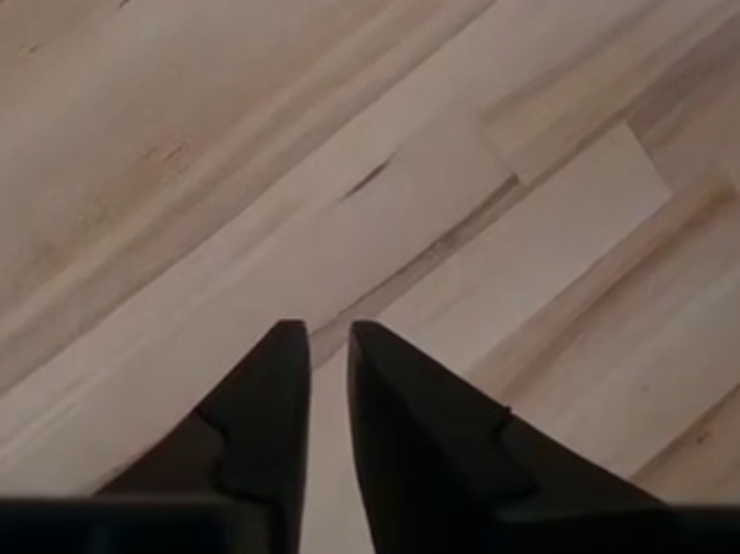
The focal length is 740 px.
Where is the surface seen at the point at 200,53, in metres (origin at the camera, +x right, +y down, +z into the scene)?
(-0.065, -0.086, 0.270)

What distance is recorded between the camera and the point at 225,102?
0.28 metres

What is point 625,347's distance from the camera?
34.7 centimetres

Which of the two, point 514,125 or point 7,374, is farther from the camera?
point 514,125

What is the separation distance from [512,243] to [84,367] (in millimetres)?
184

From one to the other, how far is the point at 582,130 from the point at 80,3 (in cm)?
21.0

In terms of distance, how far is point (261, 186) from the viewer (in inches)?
11.29

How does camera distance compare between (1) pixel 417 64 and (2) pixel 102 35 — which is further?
(1) pixel 417 64

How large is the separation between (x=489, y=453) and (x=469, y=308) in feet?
0.84

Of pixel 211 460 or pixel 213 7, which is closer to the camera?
pixel 211 460

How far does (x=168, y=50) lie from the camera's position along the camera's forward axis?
0.27m

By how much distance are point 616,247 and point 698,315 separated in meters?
0.05

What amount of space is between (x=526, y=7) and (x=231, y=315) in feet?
0.57

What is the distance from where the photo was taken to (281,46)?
279mm

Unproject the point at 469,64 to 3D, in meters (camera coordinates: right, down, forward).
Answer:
(0.040, -0.087, 0.301)

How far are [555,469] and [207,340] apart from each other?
24.0 cm

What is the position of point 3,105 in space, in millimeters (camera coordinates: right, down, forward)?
(-136, -64, 253)

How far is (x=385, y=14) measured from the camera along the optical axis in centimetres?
28.8

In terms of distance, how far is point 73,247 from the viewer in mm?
270

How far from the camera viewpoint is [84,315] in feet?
0.91

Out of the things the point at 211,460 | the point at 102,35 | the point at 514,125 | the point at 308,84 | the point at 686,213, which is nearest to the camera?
the point at 211,460

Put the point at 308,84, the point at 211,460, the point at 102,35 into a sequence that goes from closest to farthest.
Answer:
the point at 211,460 < the point at 102,35 < the point at 308,84

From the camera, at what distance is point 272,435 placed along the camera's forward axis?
7.0 cm
